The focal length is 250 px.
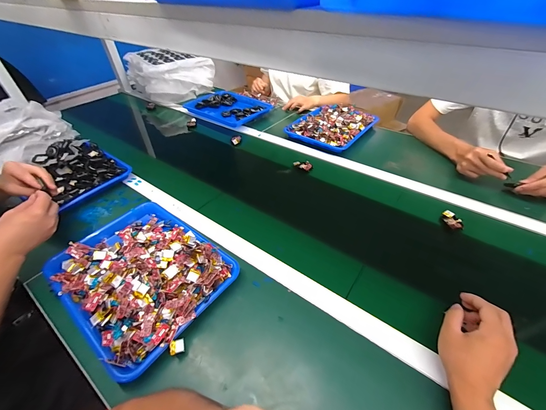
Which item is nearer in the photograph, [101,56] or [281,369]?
[281,369]

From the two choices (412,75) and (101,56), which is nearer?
(412,75)

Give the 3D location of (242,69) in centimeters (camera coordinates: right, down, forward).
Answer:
(-27.4, -123.1, 227.8)

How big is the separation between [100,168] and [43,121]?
272 mm

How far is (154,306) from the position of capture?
42.4cm

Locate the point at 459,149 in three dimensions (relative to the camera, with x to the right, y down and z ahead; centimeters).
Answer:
(53.5, -15.8, 72.3)

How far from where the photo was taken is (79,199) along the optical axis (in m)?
0.641

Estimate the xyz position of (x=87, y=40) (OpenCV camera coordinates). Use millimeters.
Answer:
(-1012, -897, 1374)

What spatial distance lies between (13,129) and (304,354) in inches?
38.85

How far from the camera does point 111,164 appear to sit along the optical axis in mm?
741

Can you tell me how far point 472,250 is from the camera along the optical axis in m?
0.903

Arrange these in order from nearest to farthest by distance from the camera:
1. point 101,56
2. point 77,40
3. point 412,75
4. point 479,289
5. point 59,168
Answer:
point 412,75 < point 59,168 < point 479,289 < point 77,40 < point 101,56

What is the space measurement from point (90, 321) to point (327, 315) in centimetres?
39.9

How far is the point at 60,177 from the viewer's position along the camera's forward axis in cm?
71.4

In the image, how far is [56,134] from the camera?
0.808 metres

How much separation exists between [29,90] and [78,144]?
1.771 ft

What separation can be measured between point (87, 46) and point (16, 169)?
1279 mm

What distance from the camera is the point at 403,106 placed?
2144 millimetres

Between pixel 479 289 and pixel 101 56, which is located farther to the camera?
pixel 101 56

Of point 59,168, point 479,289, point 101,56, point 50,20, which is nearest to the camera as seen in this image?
point 59,168

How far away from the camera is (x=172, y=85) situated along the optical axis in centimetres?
112.1

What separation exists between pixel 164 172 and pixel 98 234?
57.0 centimetres

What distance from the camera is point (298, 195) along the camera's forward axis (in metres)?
1.168
